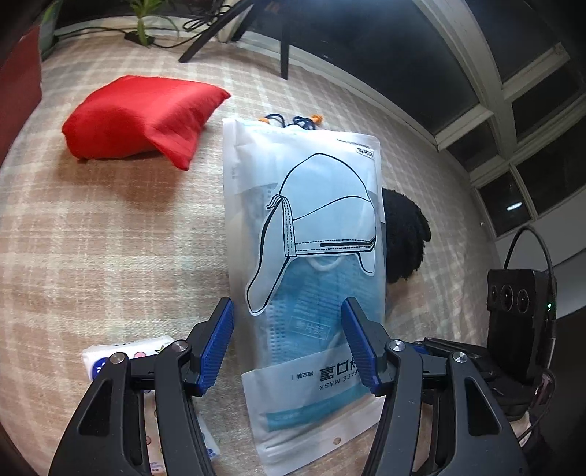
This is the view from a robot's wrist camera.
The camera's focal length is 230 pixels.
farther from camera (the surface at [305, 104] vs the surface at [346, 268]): the surface at [305, 104]
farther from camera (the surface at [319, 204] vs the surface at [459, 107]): the surface at [459, 107]
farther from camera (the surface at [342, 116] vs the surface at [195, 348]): the surface at [342, 116]
